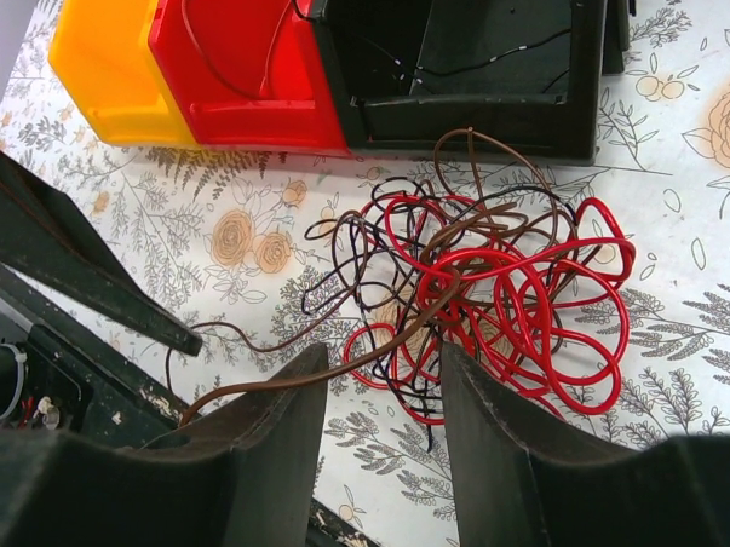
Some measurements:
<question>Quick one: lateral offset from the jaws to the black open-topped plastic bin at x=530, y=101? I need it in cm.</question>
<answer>Right: 5.6 cm</answer>
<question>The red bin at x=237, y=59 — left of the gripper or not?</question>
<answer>Yes</answer>
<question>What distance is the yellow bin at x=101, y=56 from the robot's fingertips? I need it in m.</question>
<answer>About 0.348 m</answer>
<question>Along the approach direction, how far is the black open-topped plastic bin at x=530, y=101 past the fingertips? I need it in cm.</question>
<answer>About 9.5 cm</answer>
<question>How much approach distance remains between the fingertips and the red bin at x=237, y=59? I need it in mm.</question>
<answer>About 233 mm</answer>
